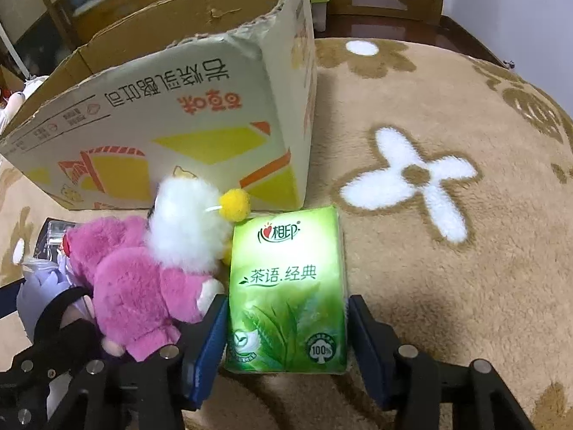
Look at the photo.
1. Estimate how far from the lens the beige blanket at (x=487, y=240) is.
~12.7cm
2. gripper aperture needed for the green tissue pack at (x=288, y=320)?
~5.0cm
3. Please identify which of the pink plush at (x=139, y=295) and the cardboard box at (x=203, y=83) is nearest the camera.
The cardboard box
